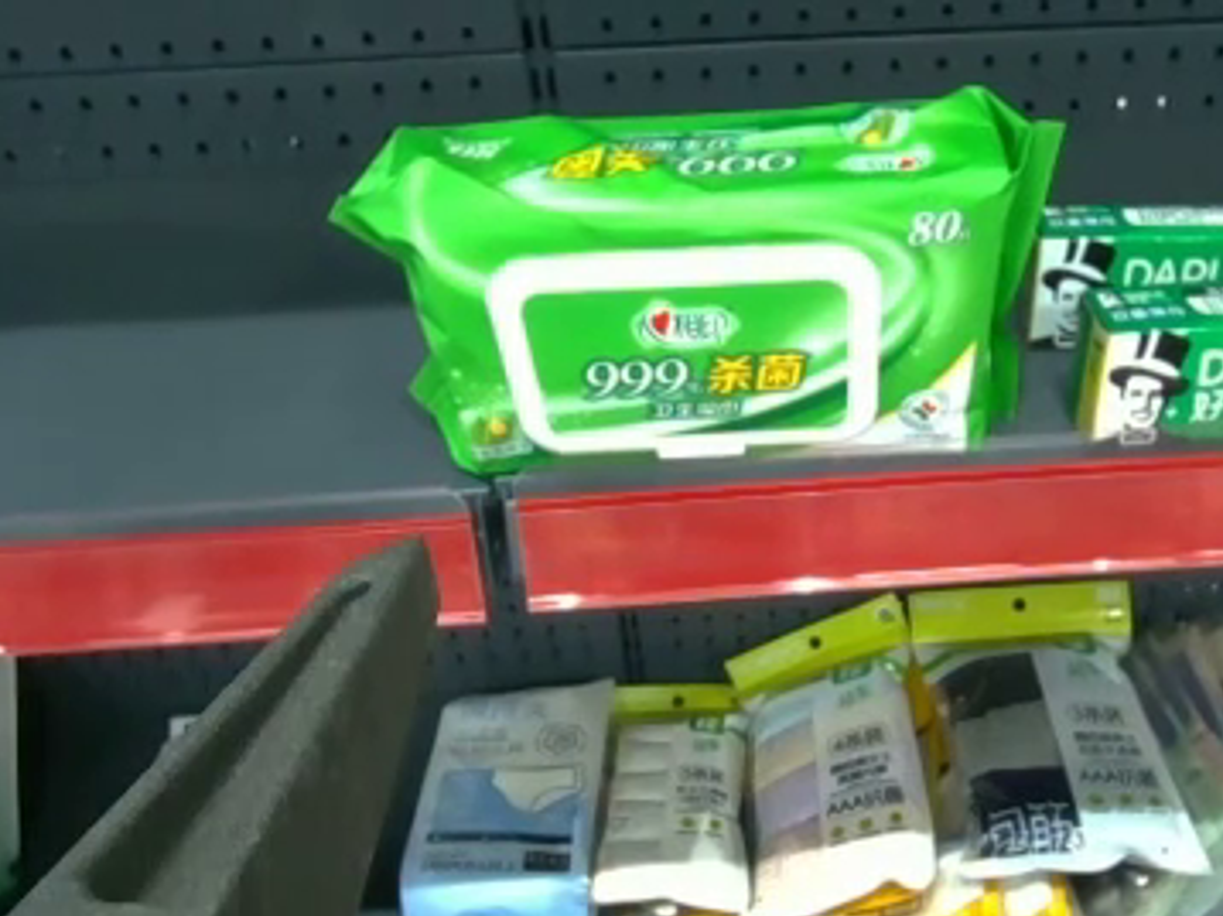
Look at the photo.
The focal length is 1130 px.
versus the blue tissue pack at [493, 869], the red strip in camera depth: closer
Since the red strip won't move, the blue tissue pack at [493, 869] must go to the left in the image to meet it.
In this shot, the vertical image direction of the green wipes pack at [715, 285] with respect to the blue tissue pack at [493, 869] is up.
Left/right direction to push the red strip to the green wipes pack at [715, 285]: right.
